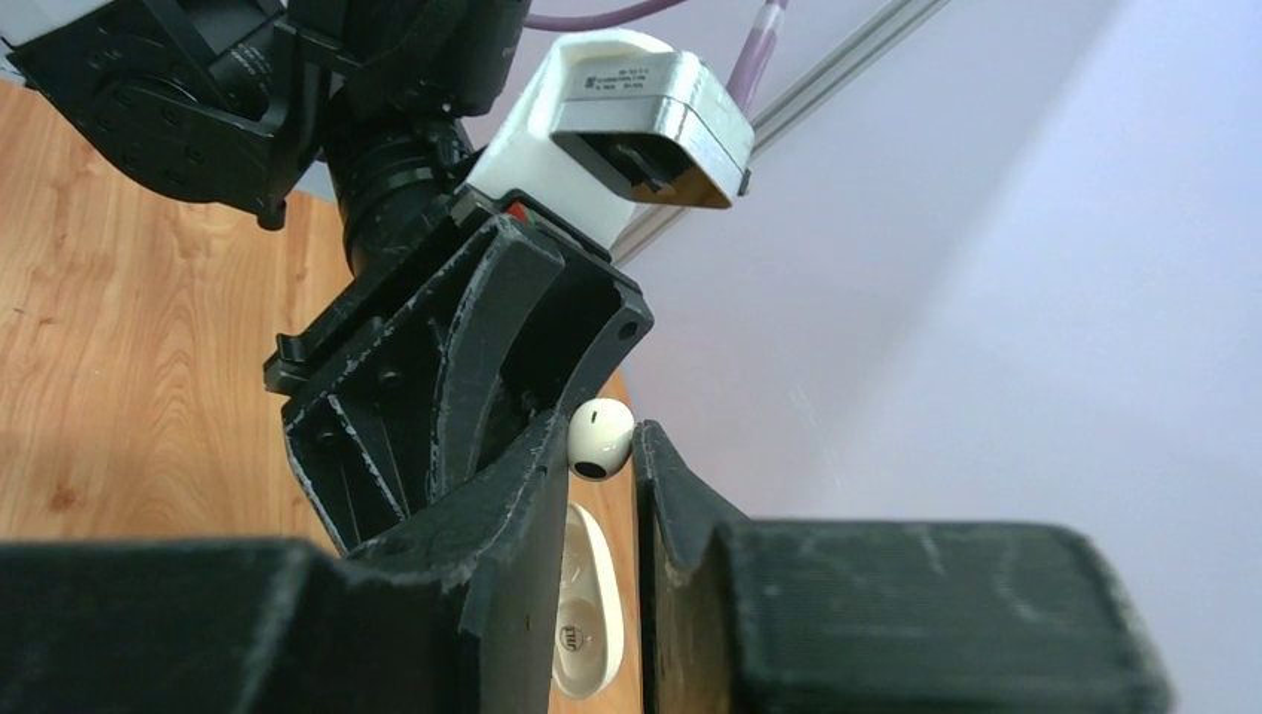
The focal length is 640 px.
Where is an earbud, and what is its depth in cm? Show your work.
Pixel: (601, 424)
Opposite edges: (593, 480), (606, 399)
Size in pixels = √((606 − 593)² + (480 − 399)²) = 82 px
True size ≈ 1.8 cm
Distance = focal length × true size / size in pixels = 640 × 1.8 / 82 = 14.0 cm
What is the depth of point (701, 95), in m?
0.157
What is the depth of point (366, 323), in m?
0.184
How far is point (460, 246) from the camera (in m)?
0.180
